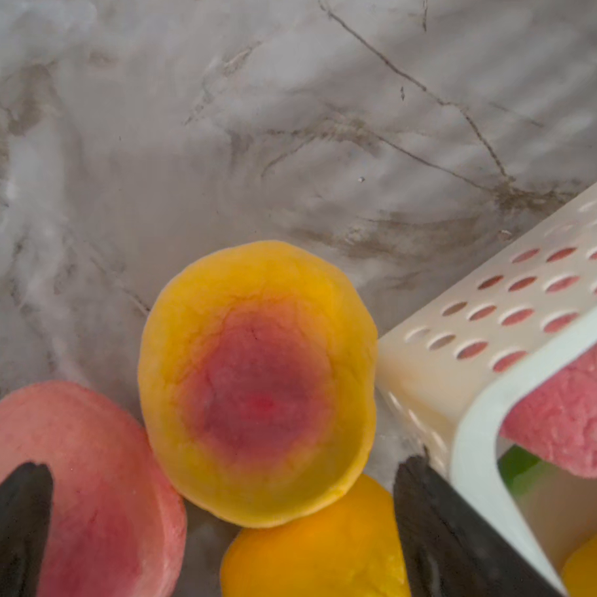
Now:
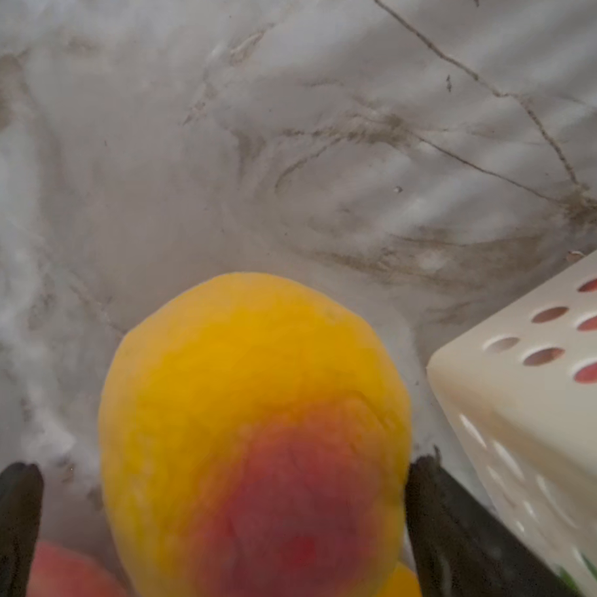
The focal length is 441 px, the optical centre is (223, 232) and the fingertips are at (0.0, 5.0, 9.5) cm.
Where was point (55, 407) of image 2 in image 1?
[76, 359]
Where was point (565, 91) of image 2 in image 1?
[496, 102]
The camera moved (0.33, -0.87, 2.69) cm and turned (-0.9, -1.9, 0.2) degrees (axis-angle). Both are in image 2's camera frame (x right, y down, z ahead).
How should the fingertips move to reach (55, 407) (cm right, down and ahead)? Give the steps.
Same point in image 1: (76, 359)
Lens distortion: small
With the camera's turn undone = (76, 359) rotated by (0.9, 1.9, -0.2) degrees = (93, 351)
Parallax in y = 351 - 407 = -56 px
Pixels from centre = 351 - 232 = 119 px
Depth = (focal length * move down - pixels from centre * move ahead) / parallax = (441 * (-0.87) - 119 * 2.69) / (-56) = (-383.67 - 320.11) / (-56) = -703.78 / (-56) = 12.6 cm
Right of the camera ≈ -4.8 cm
Down from the camera ≈ 4.7 cm
Offset = (right, down, depth) - fingertips = (-4.8, 4.7, 12.6) - (0.0, 5.0, 9.5) = (-4.8, -0.3, 3.1) cm
Would closing now pinch that exact spot? no
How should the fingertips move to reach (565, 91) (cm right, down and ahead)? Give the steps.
Same point in image 1: (496, 102)
Lens distortion: small
With the camera's turn undone = (496, 102) rotated by (0.9, 1.9, -0.2) degrees = (518, 91)
Parallax in x = 518 - 565 = -47 px
Pixels from centre = 518 - 223 = 295 px
Depth = (focal length * move right - pixels from centre * move ahead) / parallax = (441 * 0.33 - 295 * 2.69) / (-47) = (145.53 - 793.55) / (-47) = -648.02 / (-47) = 13.8 cm
Right of the camera ≈ 10.7 cm
Down from the camera ≈ -4.1 cm
Offset = (right, down, depth) - fingertips = (10.7, -4.1, 13.8) - (0.0, 5.0, 9.5) = (10.7, -9.1, 4.3) cm
Would closing now pinch that exact spot? no
